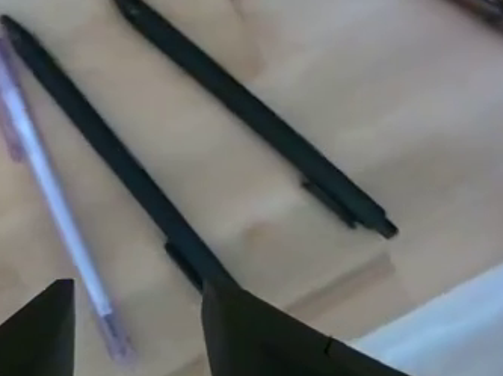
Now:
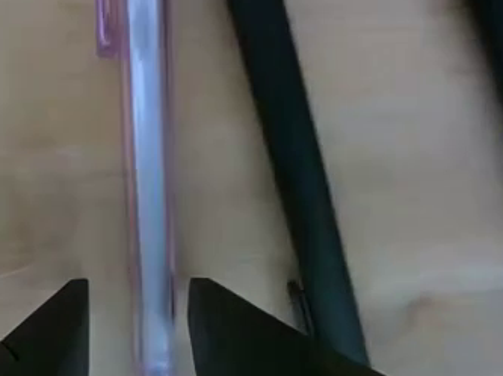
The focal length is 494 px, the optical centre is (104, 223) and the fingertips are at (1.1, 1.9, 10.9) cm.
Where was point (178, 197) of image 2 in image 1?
[82, 218]
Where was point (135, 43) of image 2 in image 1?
[28, 149]
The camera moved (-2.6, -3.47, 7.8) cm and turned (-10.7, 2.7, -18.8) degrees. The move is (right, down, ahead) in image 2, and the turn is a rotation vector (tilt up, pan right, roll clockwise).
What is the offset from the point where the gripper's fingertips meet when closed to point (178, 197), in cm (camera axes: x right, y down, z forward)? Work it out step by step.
Same point in image 1: (82, 218)
Lens distortion: small
Without the rotation = (82, 218) rotated by (10.7, -2.7, 18.8) degrees = (76, 115)
Shift in x = 76 - 178 = -102 px
Pixels from centre = 76 - 104 = -28 px
Depth = (focal length * move right - pixels from centre * move ahead) / shift = (494 * (-2.6) - (-28) * 7.8) / (-102) = (-1284.4 - (-218.4)) / (-102) = -1066 / (-102) = 10.5 cm
Right of the camera = (x - centre x) * depth / focal length = (178 - 104) * 10.5 / 494 = 1.6 cm
Down from the camera = (y - centre y) * depth / focal length = (197 - 223) * 10.5 / 494 = -0.6 cm
From the fingertips = (right, down, depth) - fingertips = (1.6, -0.6, 10.5) - (1.1, 1.9, 10.9) = (0.5, -2.5, -0.4) cm
Would the fingertips close on that exact spot? no
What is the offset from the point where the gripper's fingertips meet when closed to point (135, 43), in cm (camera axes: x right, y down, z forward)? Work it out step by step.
Same point in image 1: (28, 149)
Lens distortion: small
Without the rotation = (28, 149) rotated by (10.7, -2.7, 18.8) degrees = (45, 25)
Shift in x = 45 - 135 = -90 px
Pixels from centre = 45 - 104 = -59 px
Depth = (focal length * move right - pixels from centre * move ahead) / shift = (494 * (-2.6) - (-59) * 7.8) / (-90) = (-1284.4 - (-460.2)) / (-90) = -824.2 / (-90) = 9.2 cm
Right of the camera = (x - centre x) * depth / focal length = (135 - 104) * 9.2 / 494 = 0.6 cm
Down from the camera = (y - centre y) * depth / focal length = (43 - 223) * 9.2 / 494 = -3.4 cm
From the fingertips = (right, down, depth) - fingertips = (0.6, -3.4, 9.2) - (1.1, 1.9, 10.9) = (-0.5, -5.3, -1.7) cm
Would the fingertips close on that exact spot? no
